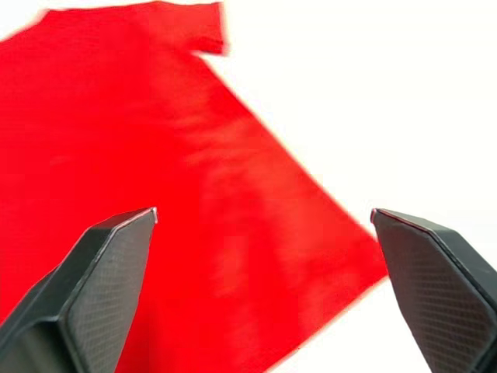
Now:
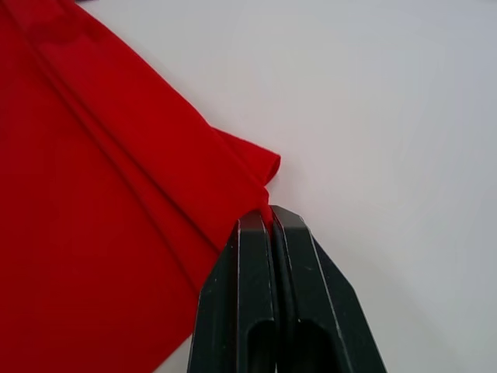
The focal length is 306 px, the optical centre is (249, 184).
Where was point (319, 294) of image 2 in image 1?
on the gripper
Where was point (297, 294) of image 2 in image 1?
on the gripper
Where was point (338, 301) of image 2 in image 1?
on the gripper
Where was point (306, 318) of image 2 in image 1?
on the gripper
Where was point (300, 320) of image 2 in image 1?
on the gripper
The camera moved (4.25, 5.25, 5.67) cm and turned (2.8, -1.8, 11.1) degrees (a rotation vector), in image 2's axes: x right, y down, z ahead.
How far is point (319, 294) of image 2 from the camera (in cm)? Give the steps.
Same point in image 1: it moves with the camera, so can't triangulate
Estimated depth ≈ 6.0 cm
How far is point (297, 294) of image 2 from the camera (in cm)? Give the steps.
Same point in image 1: it moves with the camera, so can't triangulate
Estimated depth ≈ 5.9 cm
